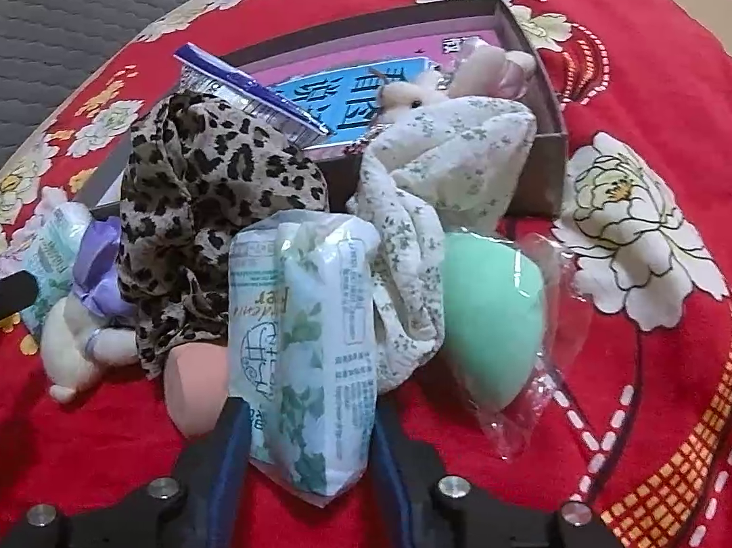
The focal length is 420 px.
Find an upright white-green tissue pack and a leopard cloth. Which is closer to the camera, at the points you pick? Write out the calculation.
Upright white-green tissue pack: at (302, 330), depth ≈ 10.1 cm
Leopard cloth: at (207, 194), depth ≈ 12.5 cm
Compare the depths: 10.1 < 12.5
Closer to the camera: upright white-green tissue pack
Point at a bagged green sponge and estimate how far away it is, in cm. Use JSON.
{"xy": [491, 316], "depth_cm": 10.8}
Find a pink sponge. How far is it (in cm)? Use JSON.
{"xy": [197, 377], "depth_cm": 13.9}
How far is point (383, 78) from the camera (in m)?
0.260
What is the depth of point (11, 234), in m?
0.360
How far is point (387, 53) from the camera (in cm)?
28.7
